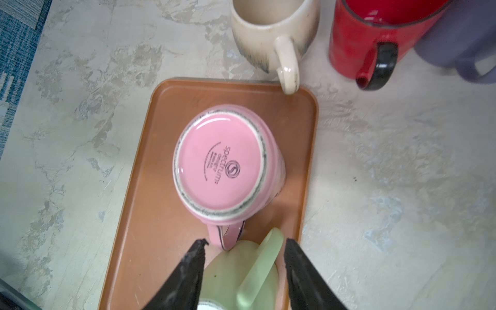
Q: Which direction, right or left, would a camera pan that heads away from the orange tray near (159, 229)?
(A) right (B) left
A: A
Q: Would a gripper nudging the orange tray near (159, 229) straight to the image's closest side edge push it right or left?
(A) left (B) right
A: A
